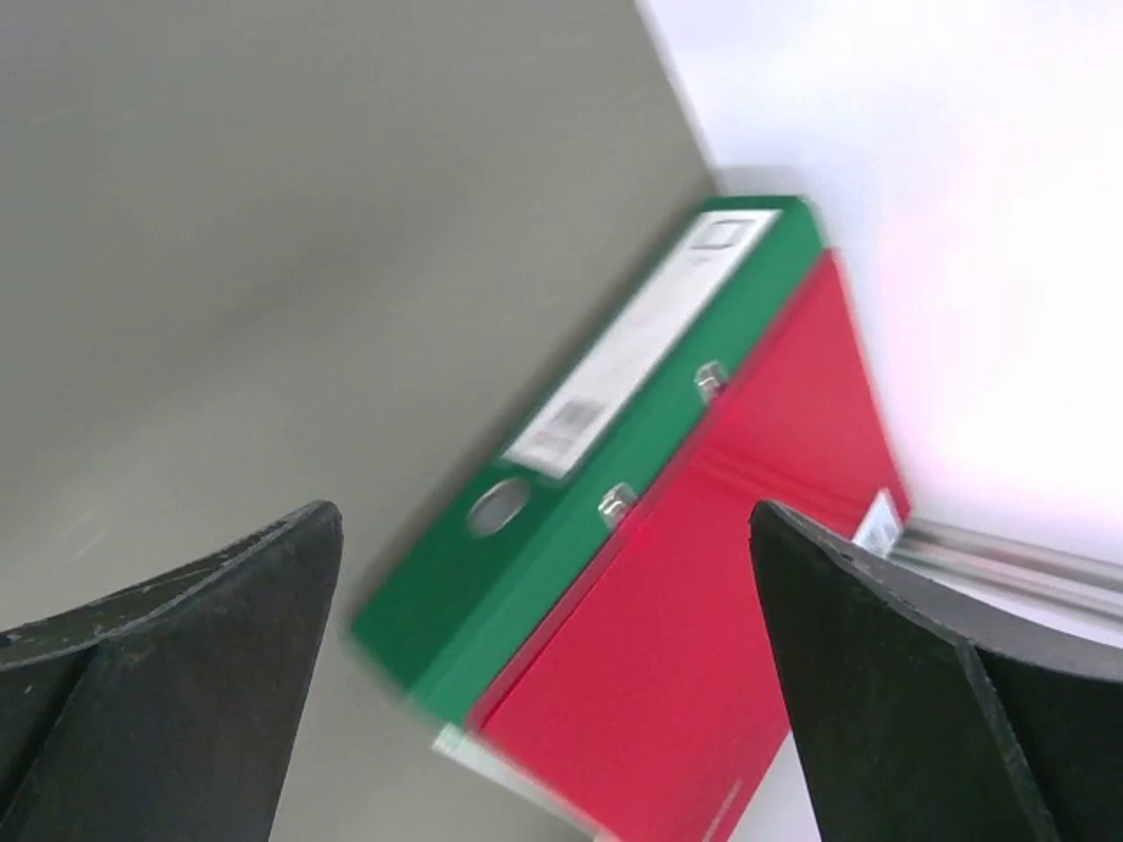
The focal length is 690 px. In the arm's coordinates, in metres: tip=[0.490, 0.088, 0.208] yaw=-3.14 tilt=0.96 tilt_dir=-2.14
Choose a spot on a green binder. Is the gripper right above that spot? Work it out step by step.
Green binder: at (458, 606)
Where the gripper would land: (283, 434)
Gap right in the picture ~ 0.052 m
Gap up in the picture ~ -0.069 m
Picture right, in the arm's axes = (cos(yaw), sin(yaw)) = (cos(-3.14), sin(-3.14)) = (-1.000, -0.002)
Picture up, in the arm's axes = (-sin(yaw), cos(yaw)) = (0.002, -1.000)
Move = gap right * picture right + gap up * picture up = 0.052 * (-1.000, -0.002) + (-0.069) * (0.002, -1.000) = (-0.052, 0.069) m
Target = tip + move = (0.490, 0.088) + (-0.052, 0.069) = (0.438, 0.157) m
Length of the move = sqrt((-0.052)**2 + 0.069**2) = 0.086 m
Lined up (within 0.02 m)? 0.086 >= 0.02, so no
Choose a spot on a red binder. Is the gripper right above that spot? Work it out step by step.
Red binder: at (641, 706)
Where the gripper would land: (283, 434)
Gap right in the picture ~ 0.153 m
Gap up in the picture ~ -0.143 m
Picture right, in the arm's axes = (cos(yaw), sin(yaw)) = (cos(-3.14), sin(-3.14)) = (-1.000, -0.002)
Picture up, in the arm's axes = (-sin(yaw), cos(yaw)) = (0.002, -1.000)
Move = gap right * picture right + gap up * picture up = 0.153 * (-1.000, -0.002) + (-0.143) * (0.002, -1.000) = (-0.153, 0.143) m
Target = tip + move = (0.490, 0.088) + (-0.153, 0.143) = (0.337, 0.231) m
Length of the move = sqrt((-0.153)**2 + 0.143**2) = 0.209 m
Lined up (within 0.02 m)? 0.209 >= 0.02, so no
